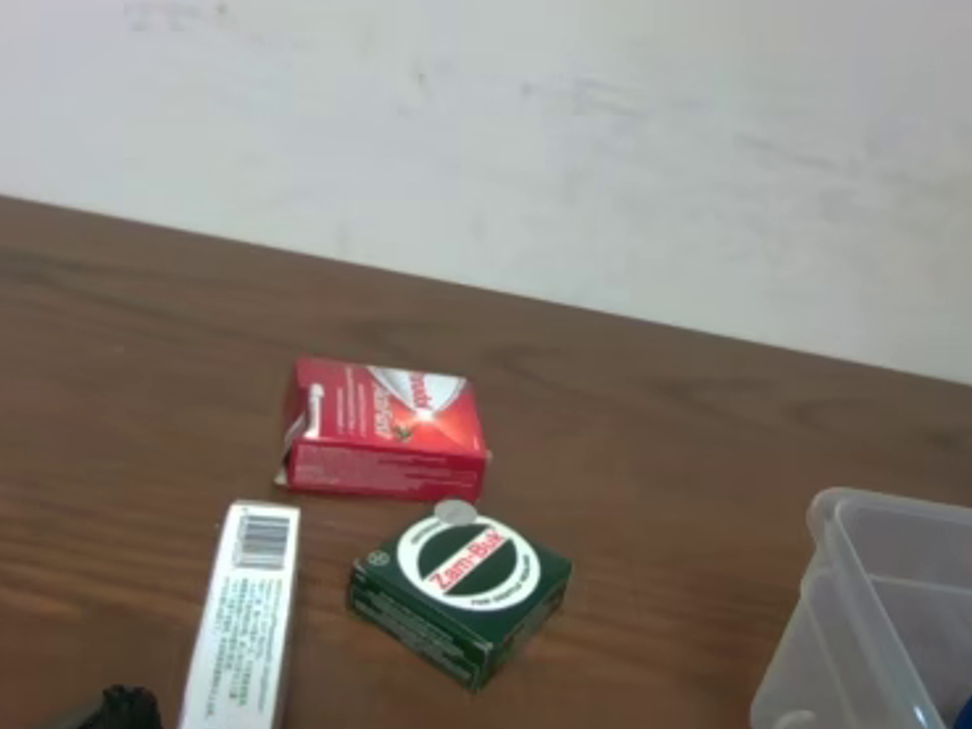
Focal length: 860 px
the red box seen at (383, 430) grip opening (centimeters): 8.6
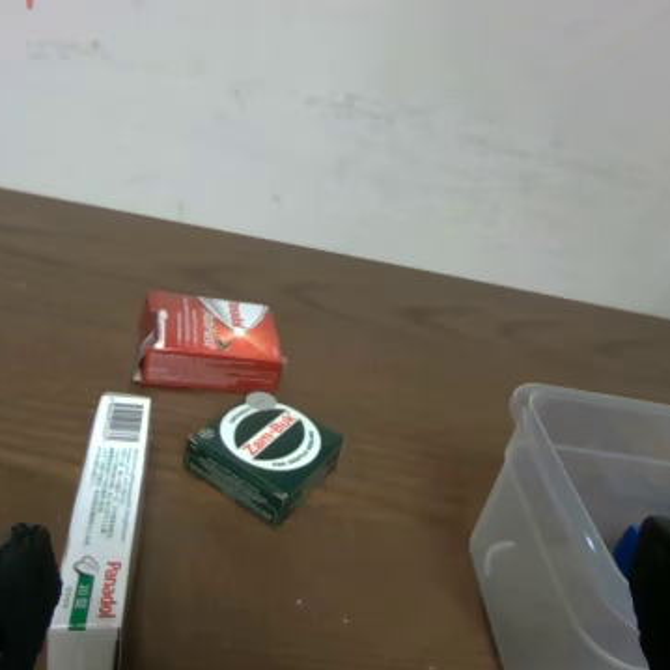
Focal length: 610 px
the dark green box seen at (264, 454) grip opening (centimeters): 6.5
